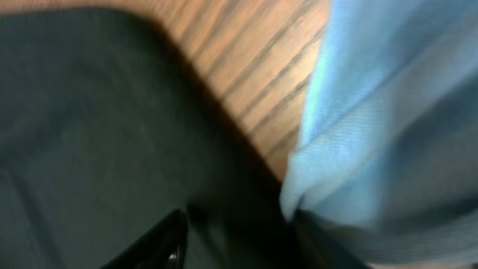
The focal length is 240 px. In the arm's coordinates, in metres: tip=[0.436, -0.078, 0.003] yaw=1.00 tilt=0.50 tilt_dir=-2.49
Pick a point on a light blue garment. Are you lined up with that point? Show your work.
Light blue garment: at (382, 175)
Going straight down, the gripper lands at: (246, 211)
Offset right in the picture: about 0.047 m
Offset up in the picture: about 0.025 m
Picture right, in the arm's axes = (cos(yaw), sin(yaw)) = (cos(1.00), sin(1.00)) = (0.540, 0.841)
Picture up, in the arm's axes = (-sin(yaw), cos(yaw)) = (-0.841, 0.540)
Move = offset right * picture right + offset up * picture up = 0.047 * (0.540, 0.841) + 0.025 * (-0.841, 0.540) = (0.004, 0.053) m
Goal = tip + move = (0.436, -0.078) + (0.004, 0.053) = (0.440, -0.025) m
Distance to move = sqrt(0.004^2 + 0.053^2) = 0.053 m
Lined up (within 0.02 m)? 0.053 >= 0.02, so no
